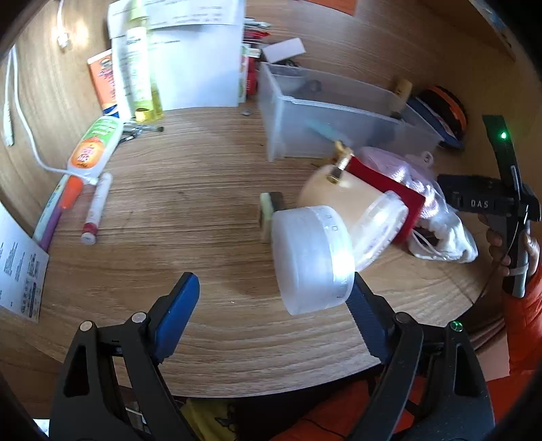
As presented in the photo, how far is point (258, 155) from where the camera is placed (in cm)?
23.1

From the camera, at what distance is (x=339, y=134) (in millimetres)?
208

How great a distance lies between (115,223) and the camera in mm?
156

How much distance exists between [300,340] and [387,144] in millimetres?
243

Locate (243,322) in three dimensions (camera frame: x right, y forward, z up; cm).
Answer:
(-1.9, 12.7, -6.9)

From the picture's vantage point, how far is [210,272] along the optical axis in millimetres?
146

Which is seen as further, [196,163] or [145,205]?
[196,163]

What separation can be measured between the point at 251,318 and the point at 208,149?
7.46 inches

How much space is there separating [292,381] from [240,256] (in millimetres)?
100

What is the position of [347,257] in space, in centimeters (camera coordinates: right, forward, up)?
(3.7, 9.5, -1.8)

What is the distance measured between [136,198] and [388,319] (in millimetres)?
220

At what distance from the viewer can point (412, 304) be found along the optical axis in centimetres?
14.3

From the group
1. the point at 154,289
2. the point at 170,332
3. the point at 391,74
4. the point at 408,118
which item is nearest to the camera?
the point at 170,332

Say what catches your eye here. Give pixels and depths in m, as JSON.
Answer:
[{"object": "wooden table", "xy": [190, 190], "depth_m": 0.189}]

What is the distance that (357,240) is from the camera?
0.115m

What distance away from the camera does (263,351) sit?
0.383ft

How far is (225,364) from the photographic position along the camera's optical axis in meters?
0.108

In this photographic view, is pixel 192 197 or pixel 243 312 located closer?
pixel 243 312
